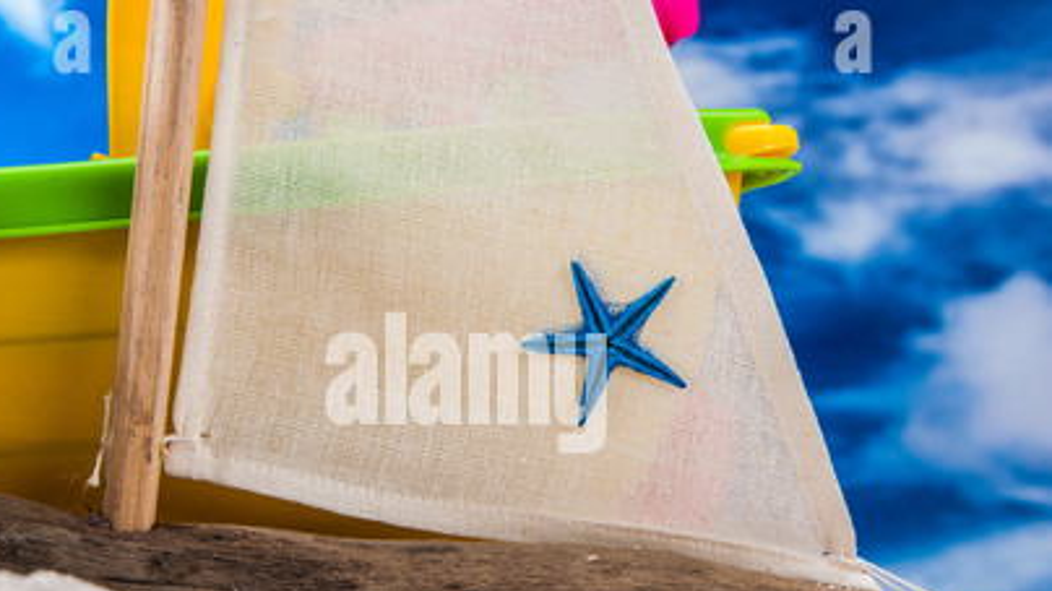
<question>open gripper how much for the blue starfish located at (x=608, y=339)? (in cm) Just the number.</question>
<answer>3.1</answer>
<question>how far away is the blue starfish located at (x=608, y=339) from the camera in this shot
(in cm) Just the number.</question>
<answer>34.3</answer>
